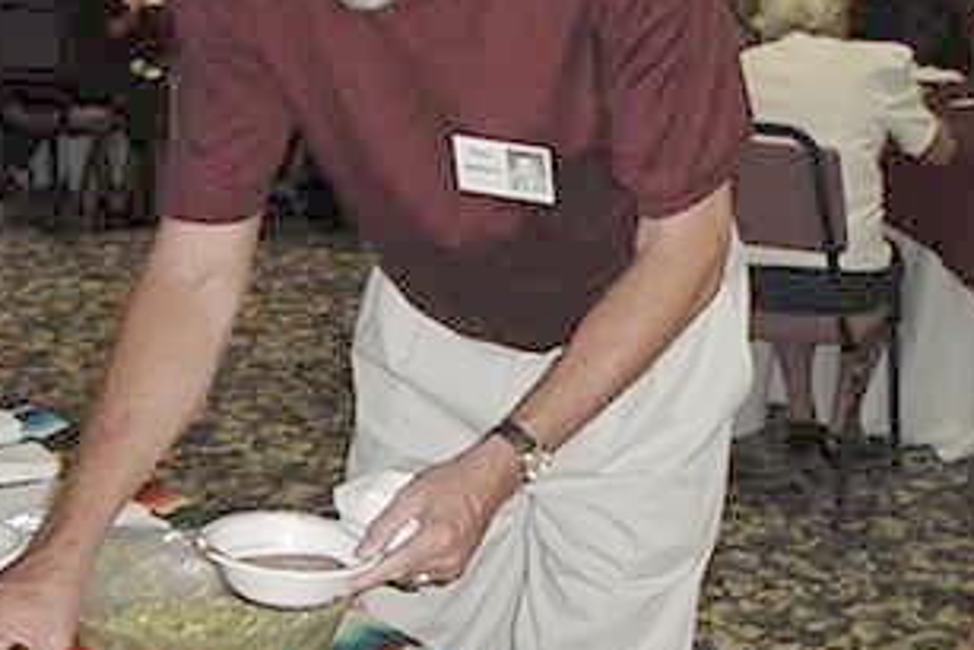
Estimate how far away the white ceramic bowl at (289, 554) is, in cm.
149.3
